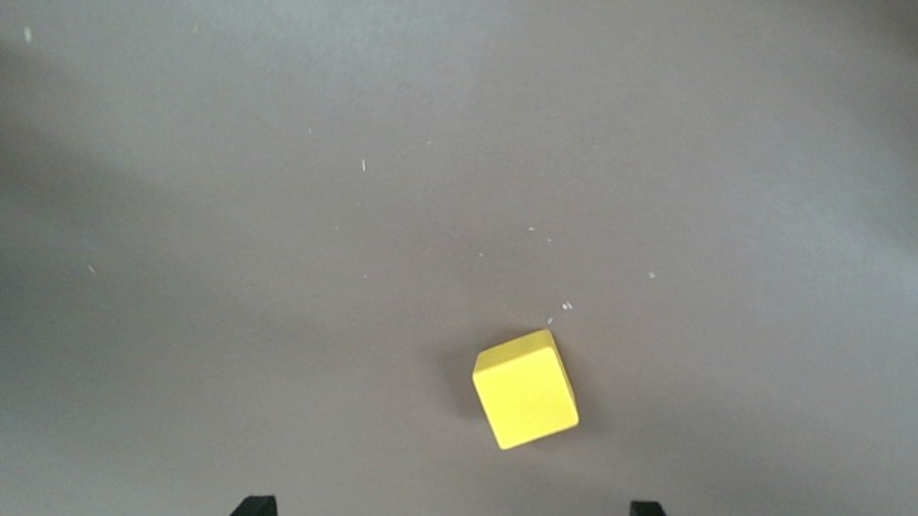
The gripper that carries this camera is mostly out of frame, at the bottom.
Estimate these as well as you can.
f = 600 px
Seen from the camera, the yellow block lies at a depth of 33.6 cm.
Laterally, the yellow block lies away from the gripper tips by 2.5 cm to the right.
